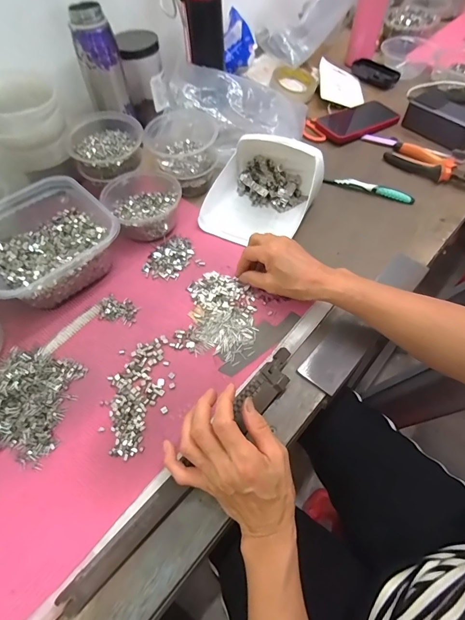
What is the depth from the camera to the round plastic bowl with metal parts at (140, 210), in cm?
54.3
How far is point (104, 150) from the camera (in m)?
0.54
